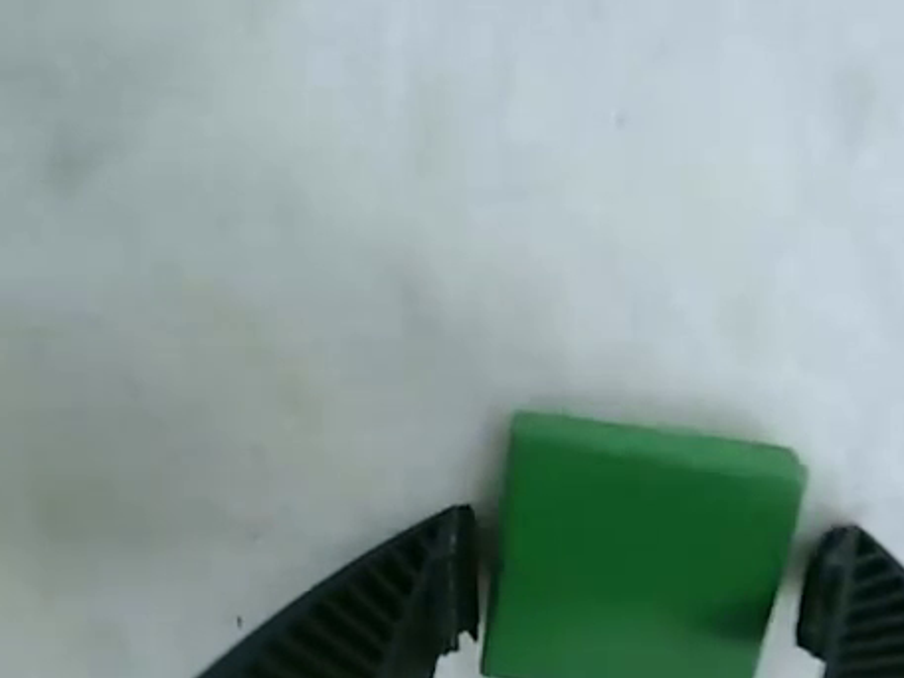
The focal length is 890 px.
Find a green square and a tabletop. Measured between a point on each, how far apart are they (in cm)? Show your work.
Green square: at (641, 560), depth ≈ 11.4 cm
Tabletop: at (262, 165), depth ≈ 10.7 cm
Gap across the image ≈ 6.7 cm
Depth gap = 11.4 − 10.7 = 0.7 cm
Distance = √(gap across the image² + depth gap²) = √(6.7² + 0.7²) = 6.7 cm
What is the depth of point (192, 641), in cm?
12.9
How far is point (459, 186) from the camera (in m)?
0.10
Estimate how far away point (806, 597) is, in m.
0.12
